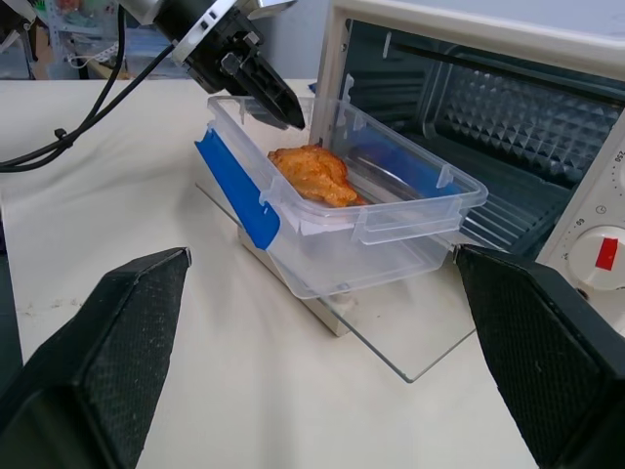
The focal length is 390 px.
Query: How far away from the viewer does the spot at (612, 348) sit in cm? Tell me briefly.
Result: Estimated at 5.8 centimeters.
Query: how far away is the spot at (155, 399) from the camera in this shot
(Unit: cm) Tell me briefly.
Result: The depth is 7.7 centimeters.
Query: distance camera the spot at (584, 240)
(Unit: cm) Tell me briefly.
Result: Its depth is about 24.4 centimeters.
Query: hey which is further back, the spot at (210, 18) or the spot at (275, 370)
Tell me briefly.
Result: The spot at (210, 18) is further away.
Query: Am I right that the spot at (515, 187) is closer to the camera than the spot at (40, 243), or not? Yes or no?
Result: No.
Query: What is the distance between the spot at (40, 243) and the spot at (155, 399), measured point to point in cm? Tell me briefly.
Result: Estimated: 28.7 centimeters.
